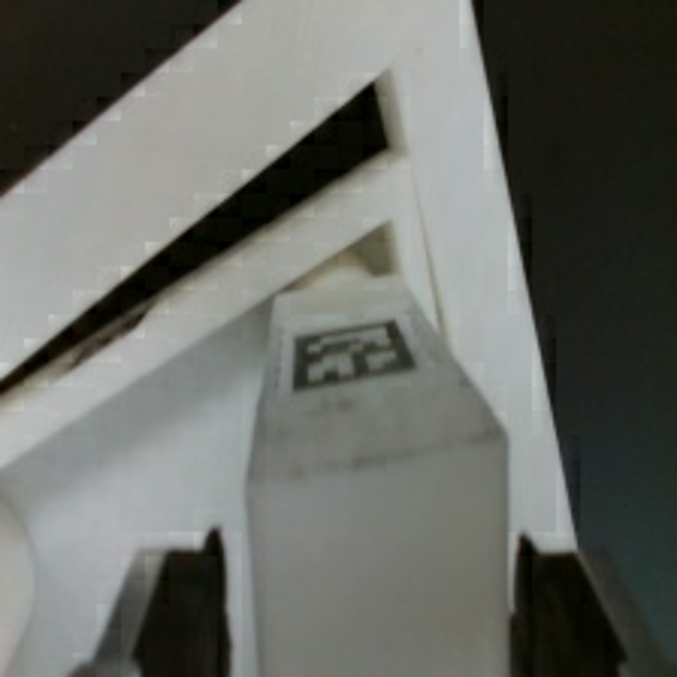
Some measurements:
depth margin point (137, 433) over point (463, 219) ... 0.028 m
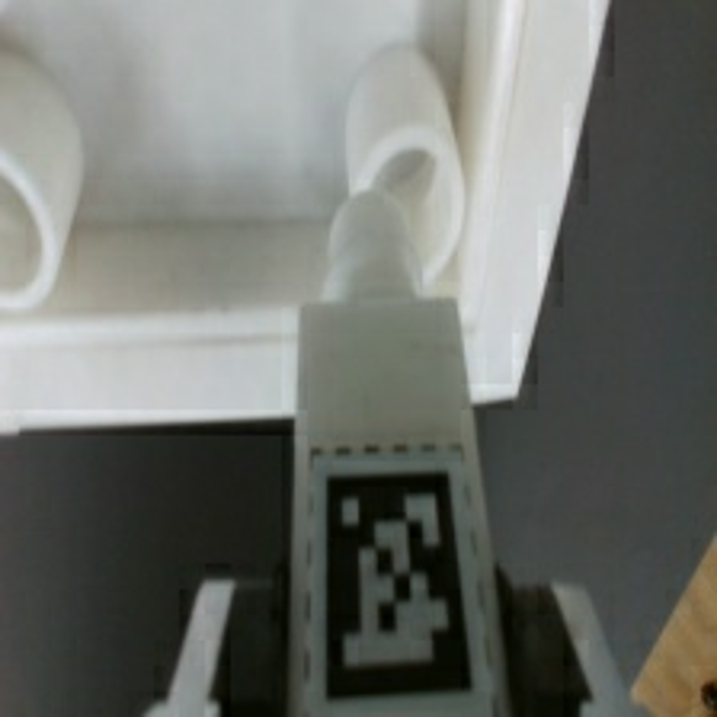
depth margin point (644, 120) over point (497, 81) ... 0.044 m
